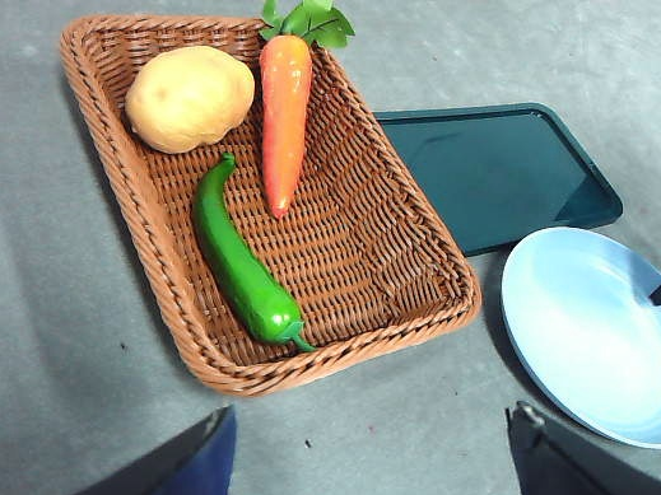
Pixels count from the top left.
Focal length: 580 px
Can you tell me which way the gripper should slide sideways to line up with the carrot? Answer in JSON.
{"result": "left"}

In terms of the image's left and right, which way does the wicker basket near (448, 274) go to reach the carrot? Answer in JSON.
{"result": "left"}

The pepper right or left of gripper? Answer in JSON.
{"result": "left"}

